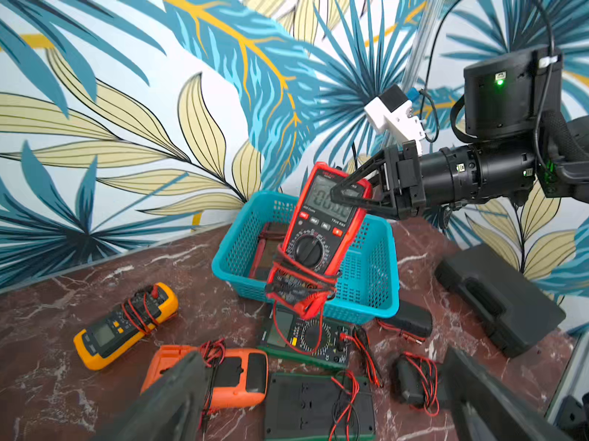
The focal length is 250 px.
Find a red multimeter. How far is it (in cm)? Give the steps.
Position in the image: (324, 227)
Opposite edges: (287, 230), (345, 253)
Apparent span = √((345 − 287)² + (253 − 230)²) = 62 px
Real span ≈ 7.7 cm
Depth = focal length × real span / apparent span = 250 × 7.7 / 62 = 31.0 cm
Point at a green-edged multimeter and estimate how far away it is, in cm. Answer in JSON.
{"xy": [299, 329], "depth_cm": 47.4}
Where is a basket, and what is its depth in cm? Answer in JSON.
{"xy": [368, 282], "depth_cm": 59.2}
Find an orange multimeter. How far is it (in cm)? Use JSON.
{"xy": [135, 317], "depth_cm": 41.5}
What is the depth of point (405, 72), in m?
0.812
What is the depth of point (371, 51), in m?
0.688
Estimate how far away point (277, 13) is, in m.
0.502
